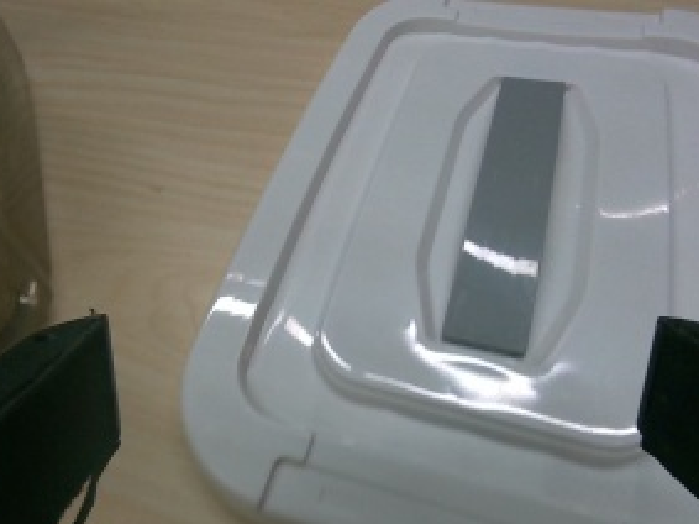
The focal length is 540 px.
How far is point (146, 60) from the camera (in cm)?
26.8
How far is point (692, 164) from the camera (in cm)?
19.8
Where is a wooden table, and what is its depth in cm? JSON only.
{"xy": [179, 137], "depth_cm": 23.4}
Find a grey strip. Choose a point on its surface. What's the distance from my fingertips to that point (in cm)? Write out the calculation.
Where the fingertips would meet: at (370, 327), depth ≈ 11.2 cm
Grey strip: at (507, 208), depth ≈ 18.7 cm
Forward = object depth − fingertip depth = 18.7 − 11.2 = 7.5 cm
Right of the fingertips ≈ 5.4 cm
Down from the fingertips ≈ -3.7 cm
Straight-line distance = √(forward² + right² + down²) = √(7.5² + 5.4² + (-3.7)²) = 10.0 cm
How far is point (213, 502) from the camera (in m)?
0.15
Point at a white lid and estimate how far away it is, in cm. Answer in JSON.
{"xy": [497, 283], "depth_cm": 17.1}
